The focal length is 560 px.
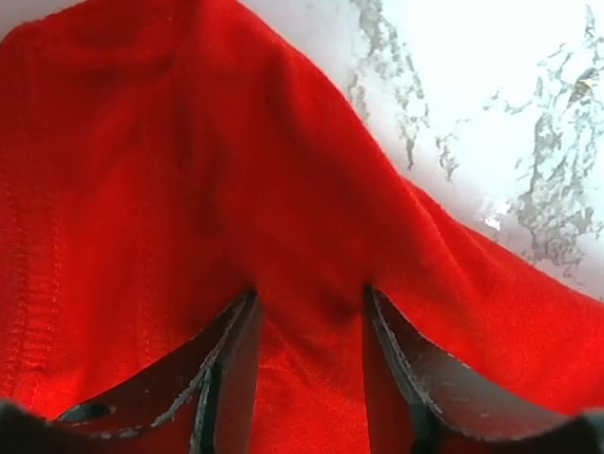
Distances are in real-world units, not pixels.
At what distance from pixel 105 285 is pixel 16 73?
0.175 feet

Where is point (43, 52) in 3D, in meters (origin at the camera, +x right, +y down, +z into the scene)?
(-0.054, -0.036, 0.117)

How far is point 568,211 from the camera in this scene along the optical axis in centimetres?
16.2

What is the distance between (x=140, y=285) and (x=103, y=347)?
21 millimetres

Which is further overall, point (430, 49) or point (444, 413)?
point (430, 49)

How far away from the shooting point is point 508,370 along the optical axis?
0.165m

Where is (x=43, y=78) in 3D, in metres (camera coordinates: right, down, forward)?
(-0.055, -0.032, 0.120)

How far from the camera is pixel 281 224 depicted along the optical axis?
0.455ft

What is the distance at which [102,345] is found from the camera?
0.147 metres

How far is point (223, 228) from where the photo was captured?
0.138 metres

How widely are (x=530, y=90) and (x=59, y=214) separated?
0.121 m

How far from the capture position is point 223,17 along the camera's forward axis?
119mm

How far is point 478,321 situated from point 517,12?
0.081 meters

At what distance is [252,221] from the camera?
0.452 ft

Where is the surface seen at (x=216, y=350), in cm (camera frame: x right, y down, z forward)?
(-1.5, 2.2, 10.0)

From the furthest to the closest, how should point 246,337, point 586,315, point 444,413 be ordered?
point 586,315, point 246,337, point 444,413

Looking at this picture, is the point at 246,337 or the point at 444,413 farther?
the point at 246,337

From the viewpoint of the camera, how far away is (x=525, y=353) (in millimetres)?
164

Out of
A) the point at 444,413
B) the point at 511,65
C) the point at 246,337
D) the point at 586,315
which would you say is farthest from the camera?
the point at 586,315

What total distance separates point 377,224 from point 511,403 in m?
0.068

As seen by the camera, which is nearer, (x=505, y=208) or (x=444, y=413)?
(x=444, y=413)

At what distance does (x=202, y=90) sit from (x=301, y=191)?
1.28 inches

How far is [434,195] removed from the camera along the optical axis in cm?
15.2
